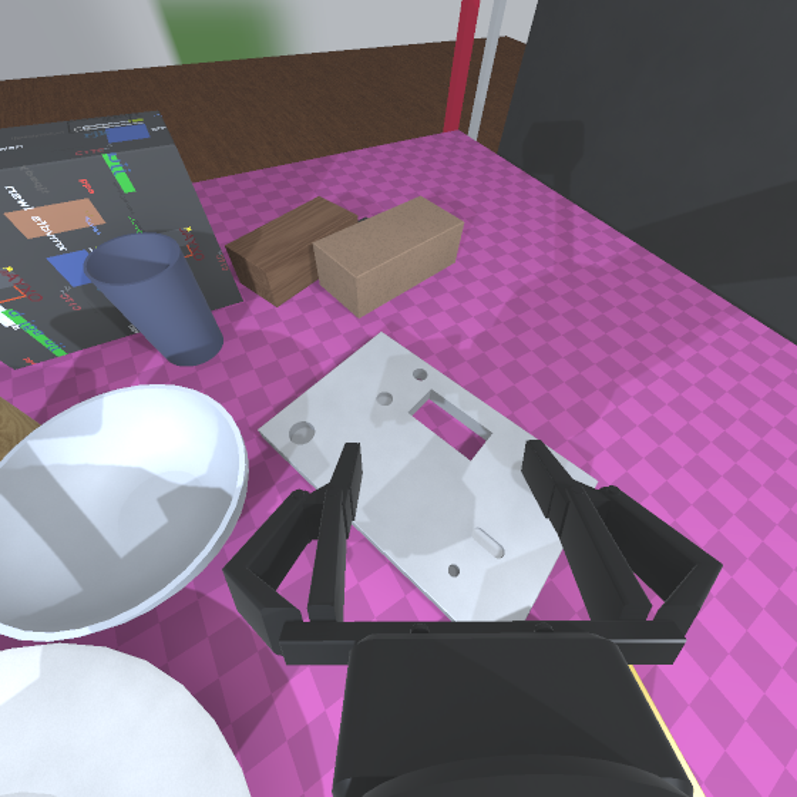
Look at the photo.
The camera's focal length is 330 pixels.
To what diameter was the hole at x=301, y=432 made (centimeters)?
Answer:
Around 1.8 centimeters.
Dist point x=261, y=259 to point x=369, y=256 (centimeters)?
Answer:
Around 9.4 centimeters.
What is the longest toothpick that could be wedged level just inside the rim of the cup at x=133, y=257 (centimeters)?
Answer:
Around 5.2 centimeters.
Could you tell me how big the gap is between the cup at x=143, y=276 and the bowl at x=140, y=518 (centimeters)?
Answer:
Around 5.0 centimeters.
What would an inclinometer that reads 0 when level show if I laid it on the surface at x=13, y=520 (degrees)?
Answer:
Around 71 deg.
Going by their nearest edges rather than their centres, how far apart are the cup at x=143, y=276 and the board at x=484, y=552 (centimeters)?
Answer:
Around 9.0 centimeters.
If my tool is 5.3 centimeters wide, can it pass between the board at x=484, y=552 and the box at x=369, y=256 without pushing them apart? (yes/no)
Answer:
No.
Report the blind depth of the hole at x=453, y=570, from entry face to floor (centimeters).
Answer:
Around 1.0 centimeters.
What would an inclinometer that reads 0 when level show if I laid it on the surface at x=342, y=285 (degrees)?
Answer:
Around 90 deg.
